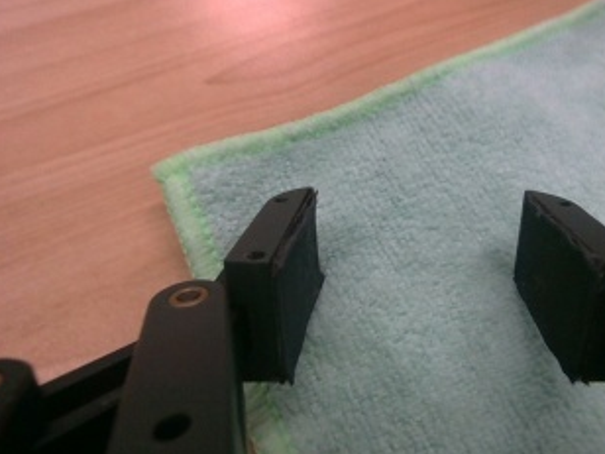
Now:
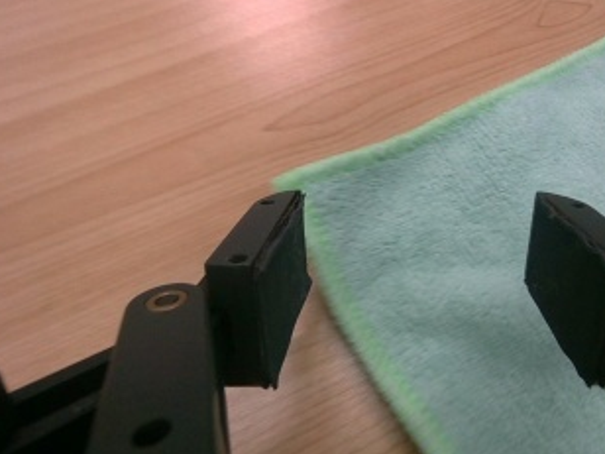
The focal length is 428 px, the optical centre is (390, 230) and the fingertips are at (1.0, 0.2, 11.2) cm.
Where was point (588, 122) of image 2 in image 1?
[558, 103]
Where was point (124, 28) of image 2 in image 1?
out of view
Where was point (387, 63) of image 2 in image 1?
[355, 14]
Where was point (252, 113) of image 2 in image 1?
[193, 63]
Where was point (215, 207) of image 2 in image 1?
[141, 169]
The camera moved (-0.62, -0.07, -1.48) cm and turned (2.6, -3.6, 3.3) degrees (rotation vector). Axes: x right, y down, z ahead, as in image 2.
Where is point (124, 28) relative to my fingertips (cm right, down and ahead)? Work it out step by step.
Match in image 1: out of view, so can't triangulate
Depth by eye ≈ 17.3 cm
Right of the camera ≈ -10.9 cm
Down from the camera ≈ -8.3 cm
From the fingertips = (right, down, depth) - fingertips = (-10.9, -8.3, 17.3) - (1.0, 0.2, 11.2) = (-11.9, -8.5, 6.1) cm
Between the fingers? no
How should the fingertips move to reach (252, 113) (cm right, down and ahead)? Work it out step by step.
Match in image 1: (193, 63)
Lens distortion: small
Corrected for the turn = (193, 63) rotated by (-2.6, 3.6, -3.3) degrees = (219, 99)
Disparity in x = 219 - 252 = -33 px
Pixels from centre = 219 - 390 = -171 px
Depth = (focal length · move right - pixels from centre · move ahead) / disparity = (428 · (-0.62) - (-171) · (-1.48)) / (-33) = (-265.36 - 253.08) / (-33) = -518.44 / (-33) = 15.7 cm
Right of the camera = (x - centre x) · depth / focal length = (252 - 390) · 15.7 / 428 = -5.1 cm
Down from the camera = (y - centre y) · depth / focal length = (113 - 230) · 15.7 / 428 = -4.3 cm
From the fingertips = (right, down, depth) - fingertips = (-5.1, -4.3, 15.7) - (1.0, 0.2, 11.2) = (-6.1, -4.5, 4.5) cm
Between the fingers? no
